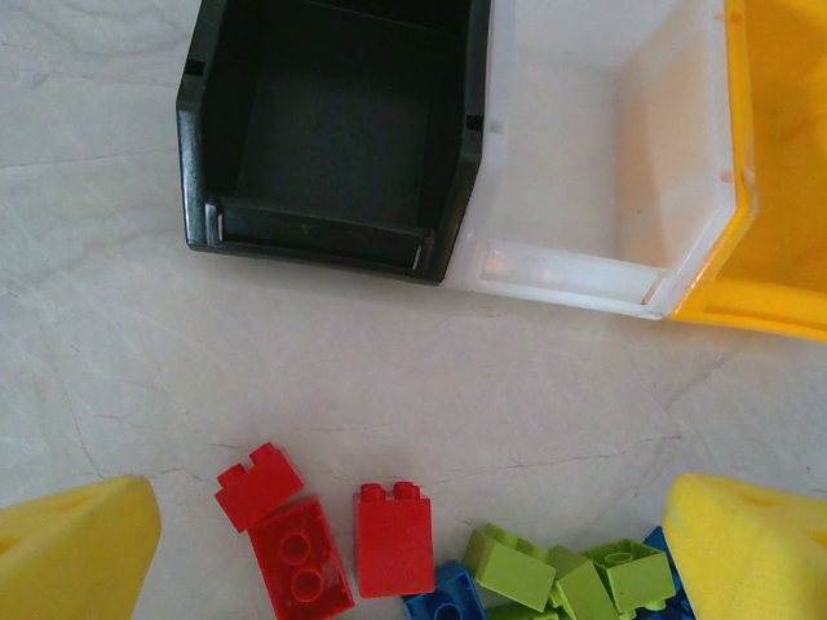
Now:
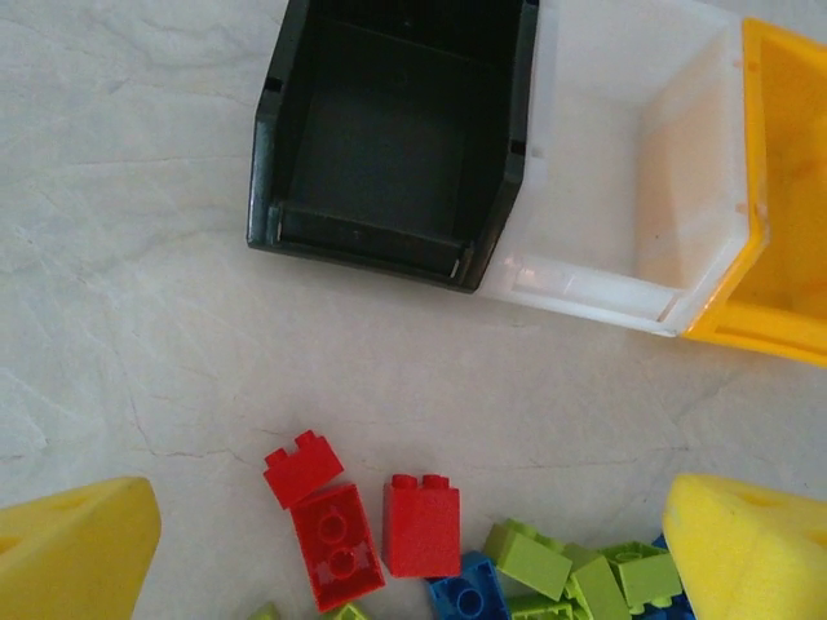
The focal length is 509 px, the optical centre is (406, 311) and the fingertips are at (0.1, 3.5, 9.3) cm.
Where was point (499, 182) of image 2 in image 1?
[456, 163]
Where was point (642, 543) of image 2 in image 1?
[634, 541]
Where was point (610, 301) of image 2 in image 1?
[588, 285]
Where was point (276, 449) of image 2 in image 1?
[232, 465]
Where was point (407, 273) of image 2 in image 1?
[365, 267]
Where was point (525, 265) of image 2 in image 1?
[492, 251]
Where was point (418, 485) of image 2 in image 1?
[386, 495]
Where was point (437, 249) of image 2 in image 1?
[395, 240]
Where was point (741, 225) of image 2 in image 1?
[727, 195]
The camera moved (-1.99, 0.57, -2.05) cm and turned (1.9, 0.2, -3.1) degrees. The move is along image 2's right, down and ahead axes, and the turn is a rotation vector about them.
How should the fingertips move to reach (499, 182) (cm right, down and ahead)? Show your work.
Same point in image 1: (456, 163)
Lens distortion: small
With the camera's turn undone = (456, 163) rotated by (-1.9, -0.2, 3.1) degrees = (461, 184)
Parallax in x = 461 - 499 = -38 px
Pixels from centre = 461 - 406 = 55 px
Depth = (focal length · move right - pixels from centre · move ahead) / parallax = (509 · (-1.99) - 55 · (-2.05)) / (-38) = (-1012.91 - (-112.75)) / (-38) = -900.16 / (-38) = 23.7 cm
Right of the camera = (x - centre x) · depth / focal length = (499 - 406) · 23.7 / 509 = 4.3 cm
Down from the camera = (y - centre y) · depth / focal length = (182 - 311) · 23.7 / 509 = -6.0 cm
From the fingertips = (right, down, depth) - fingertips = (4.3, -6.0, 23.7) - (0.1, 3.5, 9.3) = (4.2, -9.5, 14.4) cm
Would closing now pinch that exact spot? no
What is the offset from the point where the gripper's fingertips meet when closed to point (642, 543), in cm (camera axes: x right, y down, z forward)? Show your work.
Same point in image 1: (634, 541)
Lens distortion: small
With the camera's turn undone = (634, 541) rotated by (-1.9, -0.2, 3.1) degrees = (622, 573)
Parallax in y = 573 - 543 = 30 px
Pixels from centre = 573 - 311 = 262 px
Depth = (focal length · move down - pixels from centre · move ahead) / parallax = (509 · 0.57 - 262 · (-2.05)) / 30 = (290.13 - (-537.1)) / 30 = 827.23 / 30 = 27.6 cm
Right of the camera ≈ 13.0 cm
Down from the camera ≈ 12.7 cm
From the fingertips = (right, down, depth) - fingertips = (13.0, 12.7, 27.6) - (0.1, 3.5, 9.3) = (12.9, 9.2, 18.3) cm
Would closing now pinch that exact spot? no
